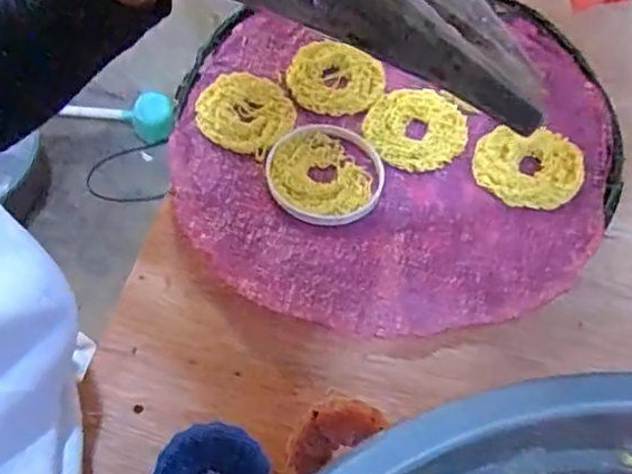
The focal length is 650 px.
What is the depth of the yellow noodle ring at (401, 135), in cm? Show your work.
Opposite edges: (361, 130), (468, 130)
True size ≈ 8.6 cm
Apparent size = 468 - 361 = 107 px
Depth = focal length * true size / apparent size = 650 * 8.6 / 107 = 52.2 cm
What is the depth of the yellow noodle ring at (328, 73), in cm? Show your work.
Opposite edges: (284, 78), (385, 78)
True size ≈ 8.6 cm
Apparent size = 385 - 284 = 101 px
Depth = focal length * true size / apparent size = 650 * 8.6 / 101 = 55.3 cm
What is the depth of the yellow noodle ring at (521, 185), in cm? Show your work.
Opposite edges: (471, 168), (585, 168)
True size ≈ 8.8 cm
Apparent size = 585 - 471 = 114 px
Depth = focal length * true size / apparent size = 650 * 8.8 / 114 = 50.2 cm
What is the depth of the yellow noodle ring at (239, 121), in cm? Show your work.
Opposite edges: (212, 82), (273, 143)
True size ≈ 7.1 cm
Apparent size = sqrt((273 - 212)^2 + (143 - 82)^2) = 86 px
Depth = focal length * true size / apparent size = 650 * 7.1 / 86 = 53.7 cm
